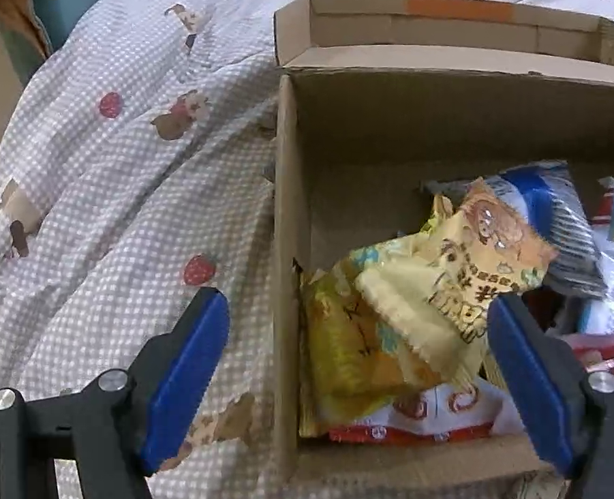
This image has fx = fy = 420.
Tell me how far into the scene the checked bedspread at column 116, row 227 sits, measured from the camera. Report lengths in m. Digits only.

0.299

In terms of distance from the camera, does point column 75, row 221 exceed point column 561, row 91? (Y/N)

Y

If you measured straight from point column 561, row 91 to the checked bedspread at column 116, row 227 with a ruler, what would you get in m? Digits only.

0.312

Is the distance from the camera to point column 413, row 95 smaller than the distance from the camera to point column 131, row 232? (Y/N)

Y

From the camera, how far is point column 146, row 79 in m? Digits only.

0.355

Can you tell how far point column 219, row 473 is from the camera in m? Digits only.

0.207

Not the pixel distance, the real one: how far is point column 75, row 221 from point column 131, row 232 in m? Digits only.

0.055

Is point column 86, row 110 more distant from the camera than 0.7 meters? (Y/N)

N

